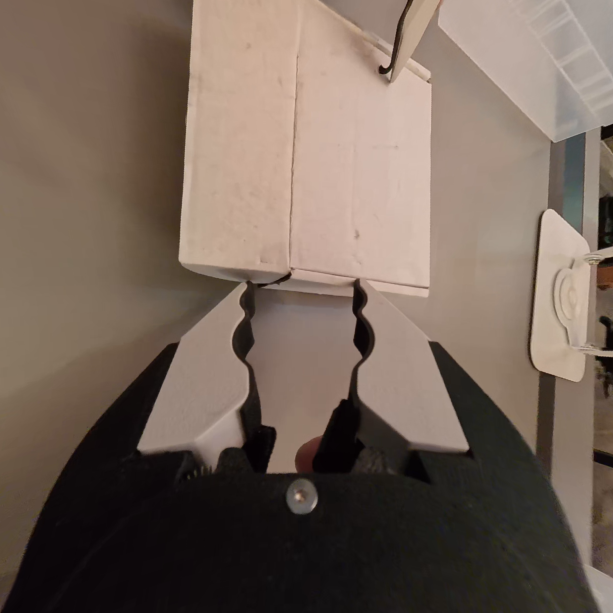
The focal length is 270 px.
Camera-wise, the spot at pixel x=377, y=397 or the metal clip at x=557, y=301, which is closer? the spot at pixel x=377, y=397
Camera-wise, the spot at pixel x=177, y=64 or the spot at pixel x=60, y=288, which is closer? the spot at pixel x=60, y=288
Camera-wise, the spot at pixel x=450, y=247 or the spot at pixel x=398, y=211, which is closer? the spot at pixel x=398, y=211
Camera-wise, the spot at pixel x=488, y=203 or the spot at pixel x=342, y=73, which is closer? the spot at pixel x=342, y=73
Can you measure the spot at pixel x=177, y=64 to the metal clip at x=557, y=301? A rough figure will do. 19 inches
